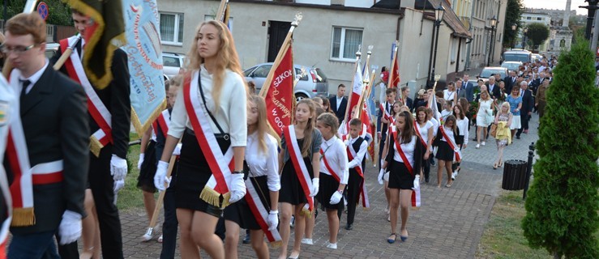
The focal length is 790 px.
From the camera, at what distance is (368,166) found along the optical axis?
1595cm

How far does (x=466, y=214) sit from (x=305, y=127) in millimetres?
4722

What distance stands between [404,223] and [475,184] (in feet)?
19.8

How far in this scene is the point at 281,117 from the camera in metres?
8.67

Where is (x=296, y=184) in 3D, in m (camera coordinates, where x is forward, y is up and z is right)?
(7.88, -0.55, -0.03)

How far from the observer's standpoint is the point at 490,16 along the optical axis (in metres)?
69.9

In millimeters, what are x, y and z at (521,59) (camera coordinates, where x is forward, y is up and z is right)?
(55062, 4892, 15495)

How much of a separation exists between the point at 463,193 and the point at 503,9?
66474 mm

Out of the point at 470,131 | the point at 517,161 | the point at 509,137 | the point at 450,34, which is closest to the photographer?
the point at 517,161

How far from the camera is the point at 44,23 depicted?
4.25m

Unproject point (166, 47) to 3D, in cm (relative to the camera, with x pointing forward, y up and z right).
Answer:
(3450, 360, -581)

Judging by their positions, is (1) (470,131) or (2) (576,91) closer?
(2) (576,91)

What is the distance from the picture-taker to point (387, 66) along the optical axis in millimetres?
32344

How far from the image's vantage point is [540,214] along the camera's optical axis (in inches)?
320

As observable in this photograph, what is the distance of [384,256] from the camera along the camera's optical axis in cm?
862

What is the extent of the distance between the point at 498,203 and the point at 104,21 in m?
9.19

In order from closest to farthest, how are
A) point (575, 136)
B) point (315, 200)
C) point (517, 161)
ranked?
point (575, 136)
point (315, 200)
point (517, 161)

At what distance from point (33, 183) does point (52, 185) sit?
0.10 meters

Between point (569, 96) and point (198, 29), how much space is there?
417 cm

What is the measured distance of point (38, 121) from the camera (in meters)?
4.04

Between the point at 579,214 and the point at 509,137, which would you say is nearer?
the point at 579,214

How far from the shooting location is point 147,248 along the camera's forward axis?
7605 millimetres

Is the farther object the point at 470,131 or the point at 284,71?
the point at 470,131
